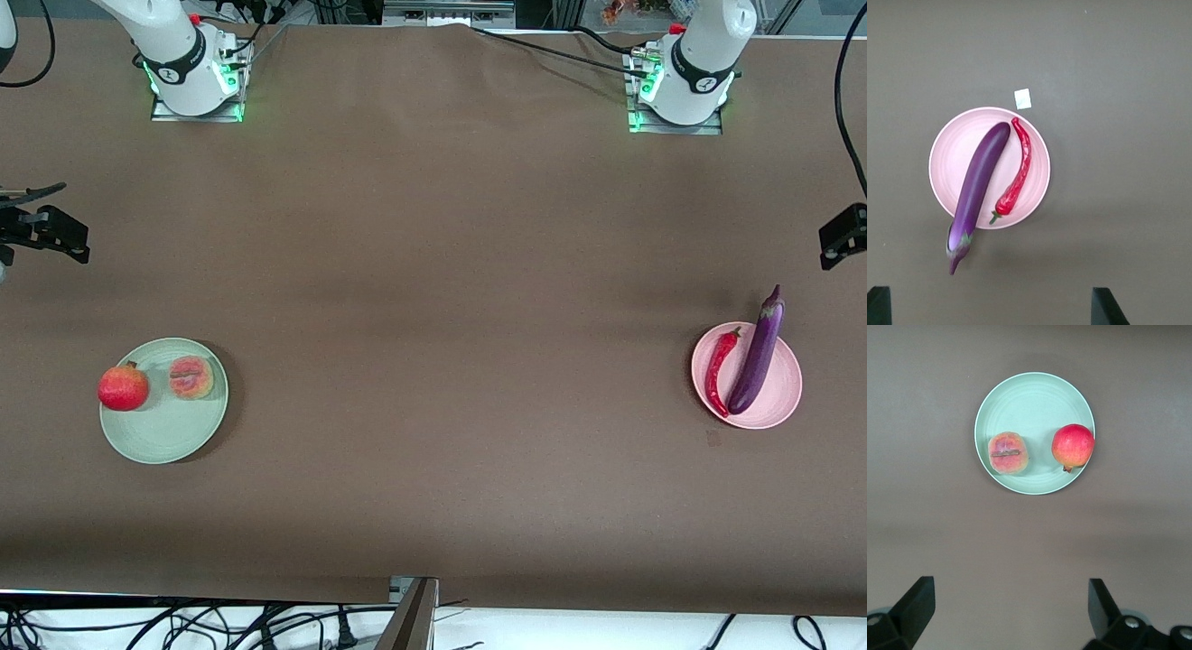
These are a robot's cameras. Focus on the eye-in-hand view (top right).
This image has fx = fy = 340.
[request] camera to the pink plate at (948, 162) distance pls
A rough figure will do.
[reply] 0.56 m
[request] What's the depth of the small white tag at (1022, 98) in this frame? A rough figure will do.
[reply] 0.57 m
[request] Distance of the purple eggplant at (975, 182) from the lens? A rough figure will do.
[reply] 0.53 m
[request] Let me know the depth of point (942, 180). A rough figure will do.
[reply] 0.56 m
[request] Along the viewing direction, how far away is the red chili pepper at (1022, 175)? A rough figure will do.
[reply] 0.56 m
[request] I'm wondering how far the red chili pepper at (1022, 175) is from the pink plate at (948, 162). A rough figure will do.
[reply] 0.13 m
[request] depth of point (1081, 265)
A rough figure will do.
[reply] 0.58 m
